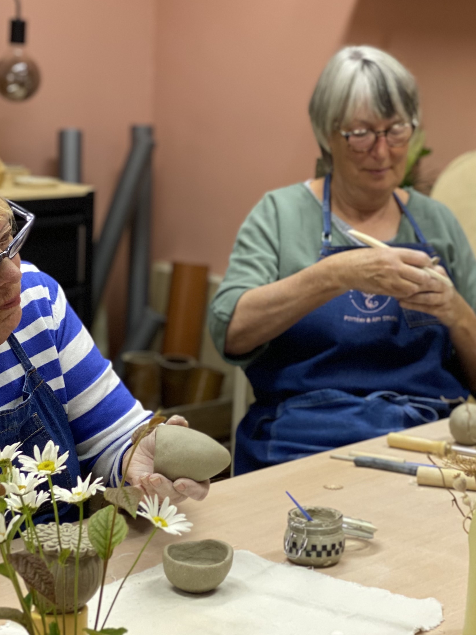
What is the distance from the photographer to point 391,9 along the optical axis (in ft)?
14.3

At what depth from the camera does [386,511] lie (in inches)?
76.4

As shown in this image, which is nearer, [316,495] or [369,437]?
[316,495]

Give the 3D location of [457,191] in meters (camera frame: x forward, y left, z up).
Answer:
(3.67, -0.62, 0.36)

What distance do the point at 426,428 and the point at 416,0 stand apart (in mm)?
2298

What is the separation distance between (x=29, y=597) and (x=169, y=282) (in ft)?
13.4

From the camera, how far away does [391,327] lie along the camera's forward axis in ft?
8.78

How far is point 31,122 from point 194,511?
314 cm

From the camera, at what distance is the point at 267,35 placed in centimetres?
479

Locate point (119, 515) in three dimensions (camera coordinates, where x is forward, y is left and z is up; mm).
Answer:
(1151, 104, -174)

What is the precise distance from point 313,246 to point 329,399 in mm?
339

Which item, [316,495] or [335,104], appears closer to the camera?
[316,495]

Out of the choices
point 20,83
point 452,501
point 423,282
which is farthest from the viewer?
point 20,83

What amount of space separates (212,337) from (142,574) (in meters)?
1.19

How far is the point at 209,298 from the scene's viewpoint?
5095mm

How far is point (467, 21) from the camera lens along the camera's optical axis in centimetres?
417

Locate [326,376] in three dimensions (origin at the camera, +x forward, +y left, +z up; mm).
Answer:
(2671, -181, -122)

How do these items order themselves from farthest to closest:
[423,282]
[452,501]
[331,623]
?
[423,282] > [452,501] > [331,623]

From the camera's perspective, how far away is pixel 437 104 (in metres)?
4.29

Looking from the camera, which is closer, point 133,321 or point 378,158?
point 378,158

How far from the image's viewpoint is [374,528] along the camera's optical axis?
6.00ft

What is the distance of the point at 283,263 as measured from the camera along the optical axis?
8.96 ft

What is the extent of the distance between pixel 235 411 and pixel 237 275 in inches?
53.2
